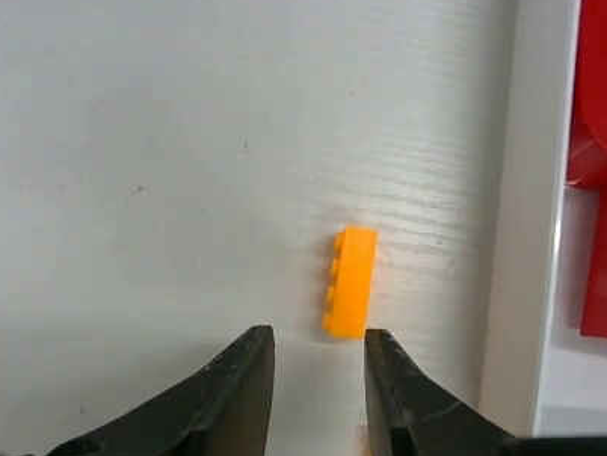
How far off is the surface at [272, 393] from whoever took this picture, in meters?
0.167 m

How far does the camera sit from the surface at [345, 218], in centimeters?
18.4 cm

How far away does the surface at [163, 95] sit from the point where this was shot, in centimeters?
18.8 cm

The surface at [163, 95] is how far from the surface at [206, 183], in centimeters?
3.0 cm

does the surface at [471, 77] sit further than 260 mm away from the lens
no

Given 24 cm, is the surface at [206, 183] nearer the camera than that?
yes

